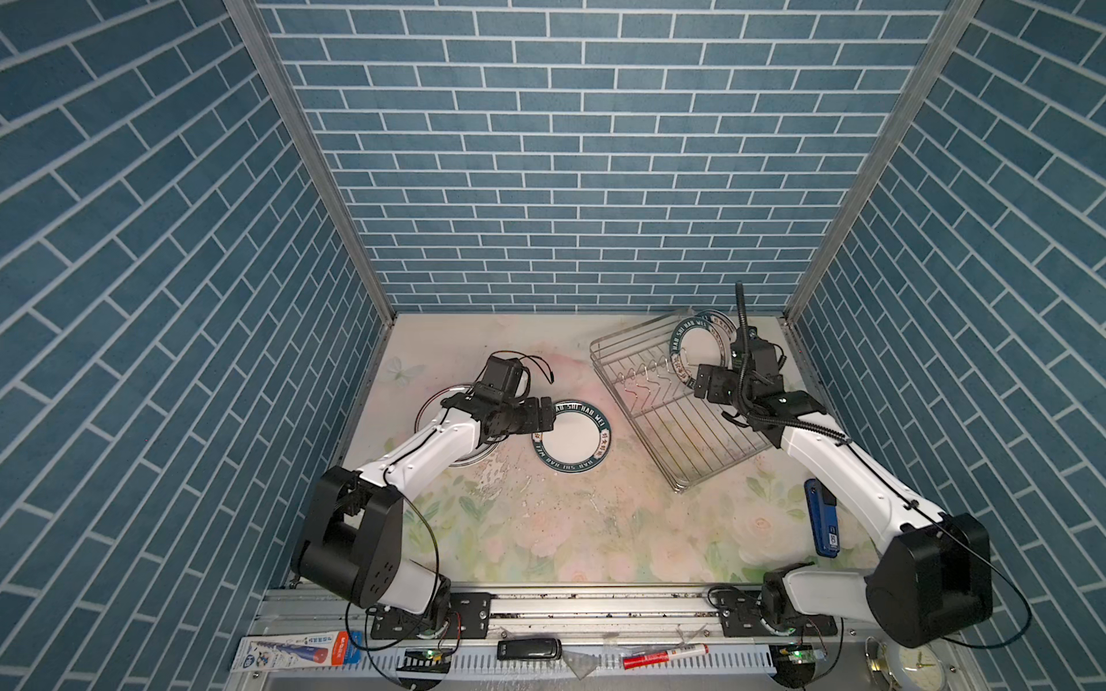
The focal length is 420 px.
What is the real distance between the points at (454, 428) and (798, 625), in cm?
63.9
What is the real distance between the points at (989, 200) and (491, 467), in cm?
101.3
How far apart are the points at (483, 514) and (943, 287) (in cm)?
97.1
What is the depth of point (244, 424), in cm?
72.1
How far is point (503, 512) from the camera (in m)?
0.873
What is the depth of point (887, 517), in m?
0.445
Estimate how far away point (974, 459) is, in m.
0.699
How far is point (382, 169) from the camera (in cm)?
93.3
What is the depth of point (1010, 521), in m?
0.651
